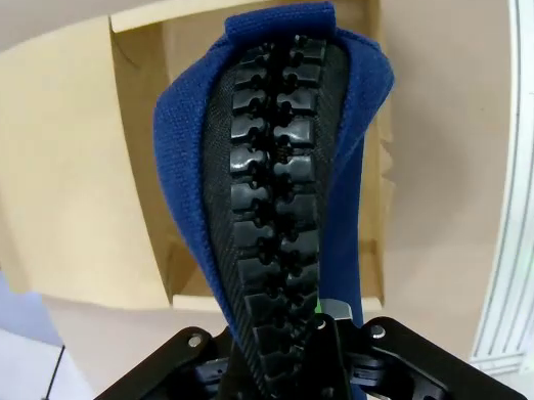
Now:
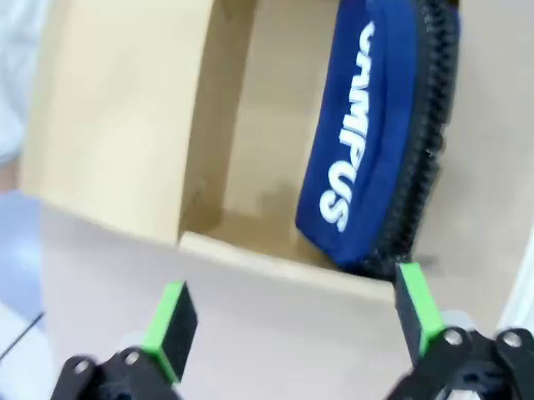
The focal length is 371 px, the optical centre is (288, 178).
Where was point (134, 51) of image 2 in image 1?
[58, 141]
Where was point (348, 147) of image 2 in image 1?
hidden
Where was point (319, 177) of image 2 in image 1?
hidden
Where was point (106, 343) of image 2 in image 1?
hidden
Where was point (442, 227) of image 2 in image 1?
[413, 207]
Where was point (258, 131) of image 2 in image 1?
hidden
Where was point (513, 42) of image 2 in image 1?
[450, 2]
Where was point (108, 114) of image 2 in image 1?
[60, 206]
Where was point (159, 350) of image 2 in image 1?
on the gripper
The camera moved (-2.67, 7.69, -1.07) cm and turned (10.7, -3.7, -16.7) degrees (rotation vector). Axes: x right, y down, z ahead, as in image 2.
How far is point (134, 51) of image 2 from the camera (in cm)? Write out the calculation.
Same point in image 1: (58, 141)
Lens distortion: too large to triangulate
Estimated depth ≈ 28.0 cm
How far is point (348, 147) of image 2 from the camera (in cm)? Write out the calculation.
Same point in image 1: hidden, so can't triangulate
Estimated depth ≈ 26.6 cm
